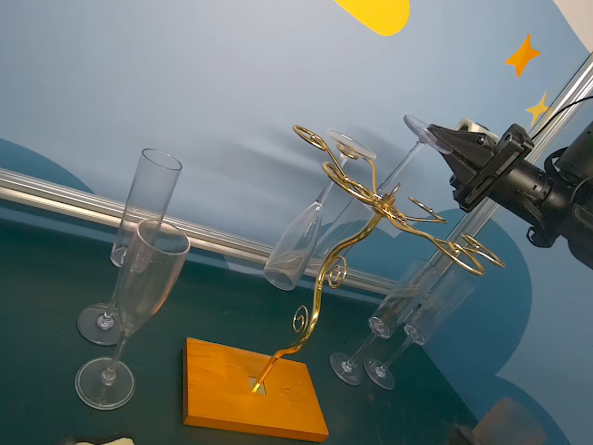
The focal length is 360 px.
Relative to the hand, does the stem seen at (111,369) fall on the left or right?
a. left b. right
a

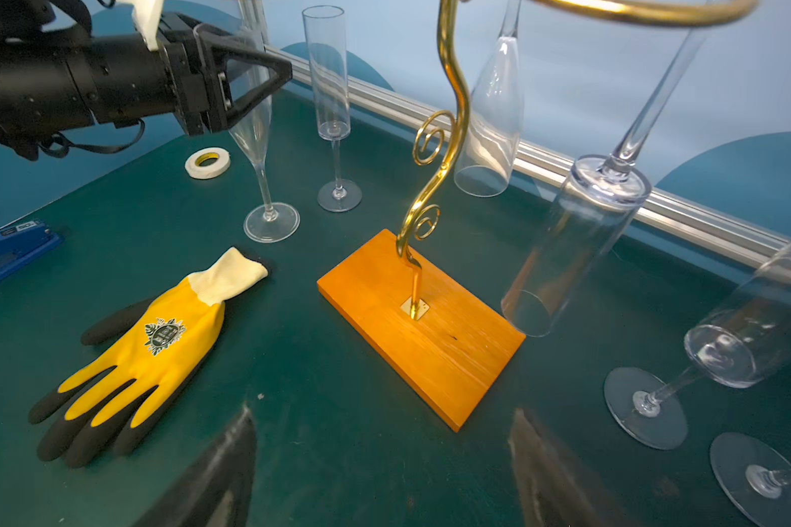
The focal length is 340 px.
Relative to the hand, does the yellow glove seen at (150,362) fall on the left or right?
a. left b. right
a

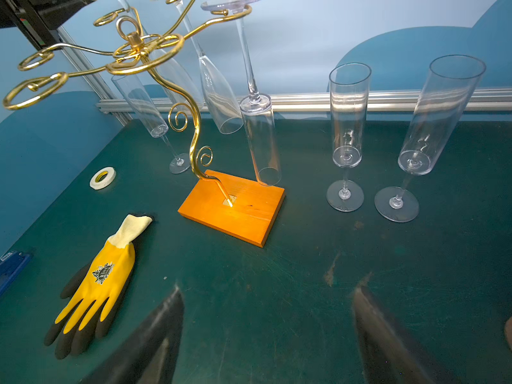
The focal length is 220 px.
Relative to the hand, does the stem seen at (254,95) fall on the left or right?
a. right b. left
b

